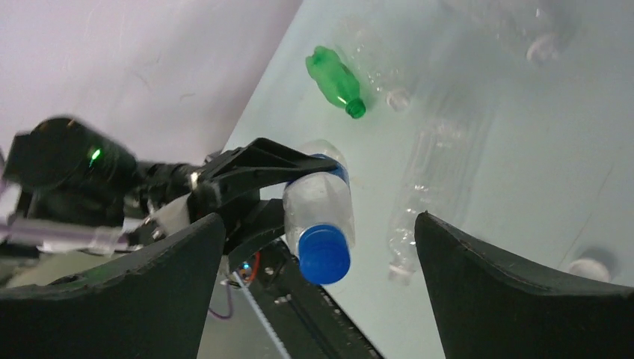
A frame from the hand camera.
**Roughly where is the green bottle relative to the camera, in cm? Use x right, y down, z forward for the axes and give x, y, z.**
[2.9, -16.0, 53.1]

